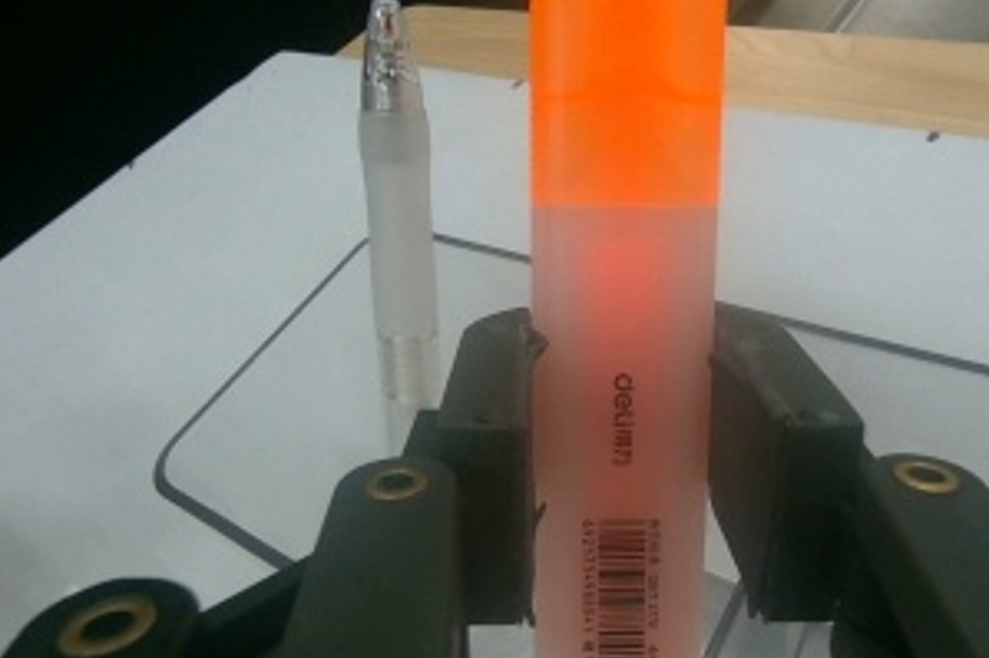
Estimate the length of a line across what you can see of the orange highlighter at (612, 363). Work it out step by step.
Physical span ≈ 2.1 cm
Opposite edges: (537, 363), (706, 363)
Span in the image = 706 - 537 = 169 px
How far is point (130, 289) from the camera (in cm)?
32.9
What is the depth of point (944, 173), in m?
0.26
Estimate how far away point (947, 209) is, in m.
0.24
